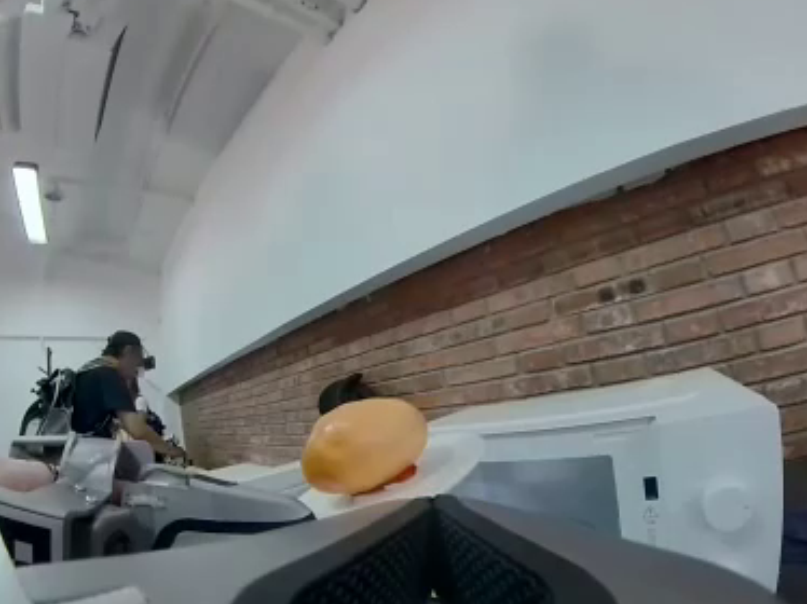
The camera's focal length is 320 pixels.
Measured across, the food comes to 83mm.
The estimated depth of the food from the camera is 206mm.
